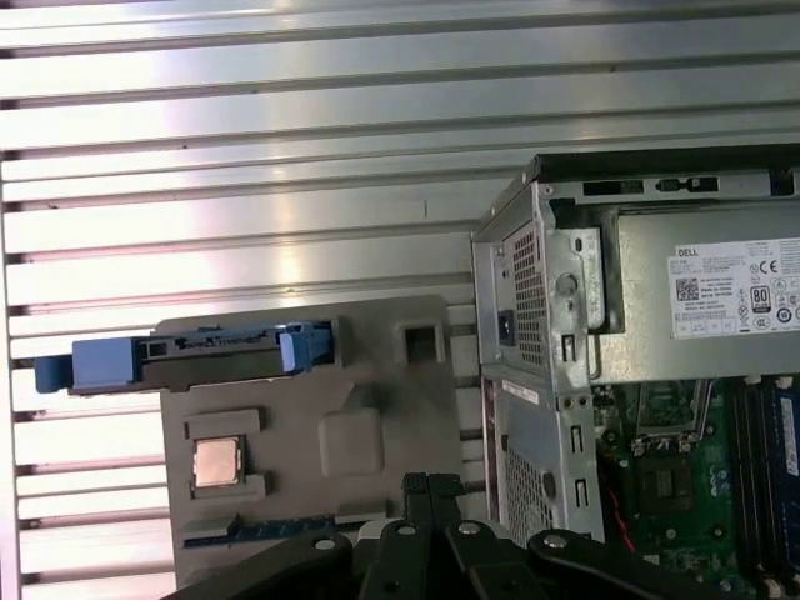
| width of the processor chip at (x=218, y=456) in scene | 33mm |
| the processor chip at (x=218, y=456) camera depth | 356mm |
